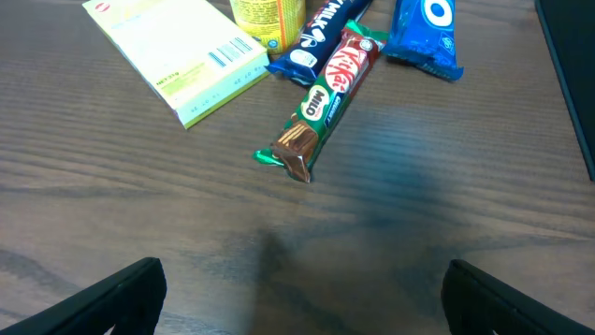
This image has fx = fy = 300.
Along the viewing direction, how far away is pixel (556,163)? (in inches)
7.5
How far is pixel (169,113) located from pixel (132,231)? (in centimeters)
8.9
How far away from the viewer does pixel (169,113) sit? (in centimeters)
22.5
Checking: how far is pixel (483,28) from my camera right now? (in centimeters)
25.0
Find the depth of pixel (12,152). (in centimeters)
21.7
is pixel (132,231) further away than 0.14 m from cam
yes
